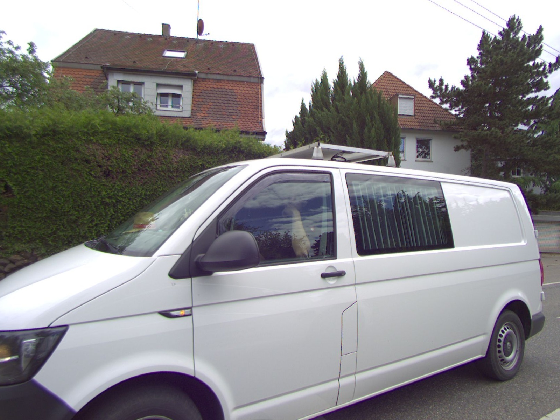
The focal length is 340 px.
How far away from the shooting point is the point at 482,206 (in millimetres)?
3440

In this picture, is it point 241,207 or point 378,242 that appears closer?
point 241,207

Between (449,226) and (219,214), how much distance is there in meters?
2.17

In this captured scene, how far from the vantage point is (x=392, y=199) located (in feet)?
9.23

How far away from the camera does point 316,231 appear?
2349 millimetres

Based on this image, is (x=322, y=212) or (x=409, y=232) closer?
(x=322, y=212)

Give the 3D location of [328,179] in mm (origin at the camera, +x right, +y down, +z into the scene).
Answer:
(335, -208, 2434)

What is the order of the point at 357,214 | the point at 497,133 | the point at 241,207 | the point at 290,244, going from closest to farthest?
the point at 241,207, the point at 290,244, the point at 357,214, the point at 497,133

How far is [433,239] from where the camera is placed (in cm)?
295

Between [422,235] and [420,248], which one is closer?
[420,248]

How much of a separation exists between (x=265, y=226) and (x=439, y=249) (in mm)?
1479

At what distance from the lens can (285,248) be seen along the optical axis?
2.33m

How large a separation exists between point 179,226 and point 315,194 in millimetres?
1070

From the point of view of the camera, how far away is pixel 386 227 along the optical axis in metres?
2.71

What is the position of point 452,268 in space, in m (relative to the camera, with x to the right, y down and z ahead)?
(1.45, 0.48, 2.97)

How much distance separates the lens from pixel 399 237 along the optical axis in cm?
276

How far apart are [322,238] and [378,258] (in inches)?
18.2

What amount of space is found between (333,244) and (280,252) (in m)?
0.38

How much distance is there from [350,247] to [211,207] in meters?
1.02

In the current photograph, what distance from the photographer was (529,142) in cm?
2181

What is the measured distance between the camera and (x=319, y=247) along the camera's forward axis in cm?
235

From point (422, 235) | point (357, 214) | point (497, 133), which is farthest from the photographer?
point (497, 133)

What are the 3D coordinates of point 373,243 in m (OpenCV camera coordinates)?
(0.69, 0.24, 2.56)
